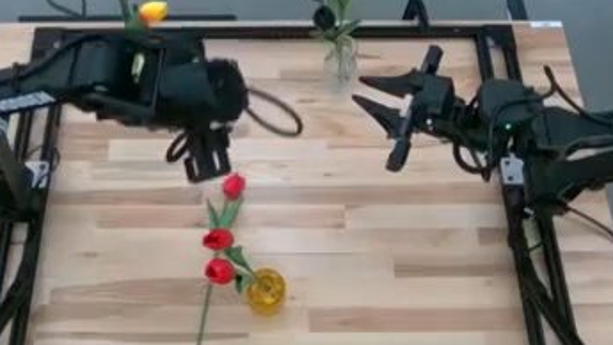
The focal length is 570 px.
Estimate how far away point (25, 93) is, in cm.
56.7
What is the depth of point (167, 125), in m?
0.63
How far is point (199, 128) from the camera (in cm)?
69.0
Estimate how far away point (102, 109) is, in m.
0.55
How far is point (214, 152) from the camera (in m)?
0.67
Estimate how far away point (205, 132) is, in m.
0.69
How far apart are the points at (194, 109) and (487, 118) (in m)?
0.37
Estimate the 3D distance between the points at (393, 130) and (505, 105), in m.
0.15
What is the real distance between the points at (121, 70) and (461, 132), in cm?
45.7
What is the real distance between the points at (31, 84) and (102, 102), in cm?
9.0
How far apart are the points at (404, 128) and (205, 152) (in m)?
0.28
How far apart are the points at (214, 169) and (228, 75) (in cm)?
13.9
